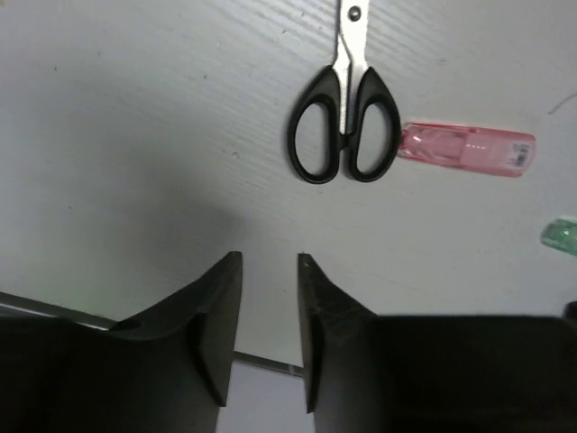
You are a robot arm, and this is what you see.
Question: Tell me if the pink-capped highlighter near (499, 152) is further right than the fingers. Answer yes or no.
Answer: yes

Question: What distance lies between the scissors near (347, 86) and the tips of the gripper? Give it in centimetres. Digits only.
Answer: 10.4

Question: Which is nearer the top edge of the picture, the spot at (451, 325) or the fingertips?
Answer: the fingertips

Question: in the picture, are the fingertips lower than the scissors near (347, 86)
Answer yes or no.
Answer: yes

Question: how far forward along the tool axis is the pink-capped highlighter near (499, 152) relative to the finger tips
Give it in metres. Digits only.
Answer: 0.081

